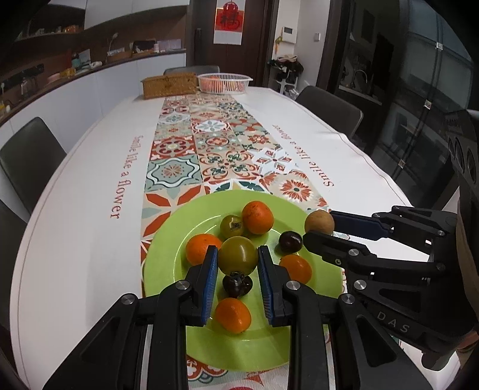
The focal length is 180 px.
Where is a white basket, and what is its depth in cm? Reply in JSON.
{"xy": [212, 83], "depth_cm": 69.8}
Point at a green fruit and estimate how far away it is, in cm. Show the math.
Pixel: (236, 253)
Endpoints: (217, 255), (257, 256)
Size in pixels = √((257 − 217)² + (256 − 255)²) = 40 px
True size ≈ 2.4 cm
Distance = focal length × true size / size in pixels = 180 × 2.4 / 40 = 10.8 cm
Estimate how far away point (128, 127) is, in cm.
44.8
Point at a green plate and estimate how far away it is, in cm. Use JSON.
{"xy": [262, 347], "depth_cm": 12.8}
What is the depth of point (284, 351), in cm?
12.3
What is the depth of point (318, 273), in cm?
18.5
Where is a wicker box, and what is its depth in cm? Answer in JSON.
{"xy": [173, 84], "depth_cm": 66.4}
